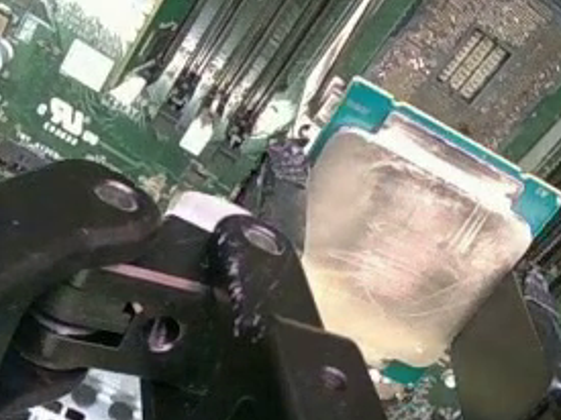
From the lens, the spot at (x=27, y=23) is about 252 millimetres away.
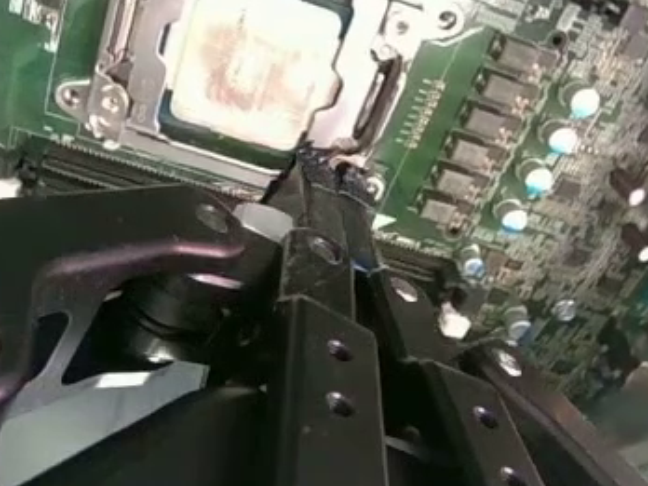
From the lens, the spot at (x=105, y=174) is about 222 millimetres away.
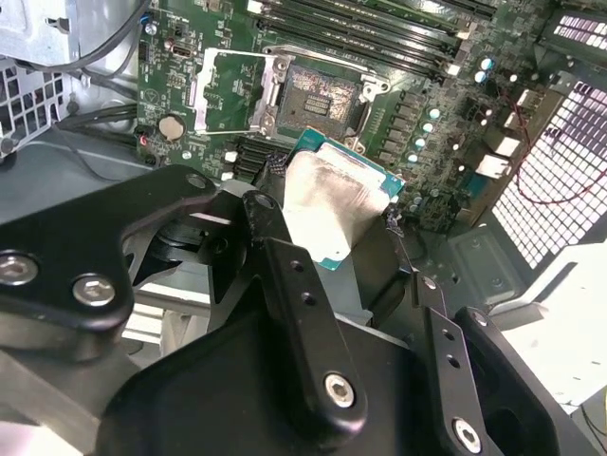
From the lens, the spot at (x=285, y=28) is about 272 millimetres away.
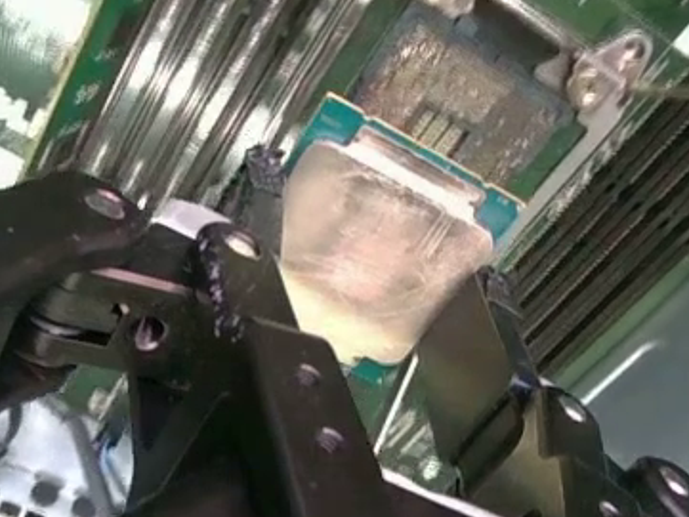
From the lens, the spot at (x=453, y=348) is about 145 millimetres away.
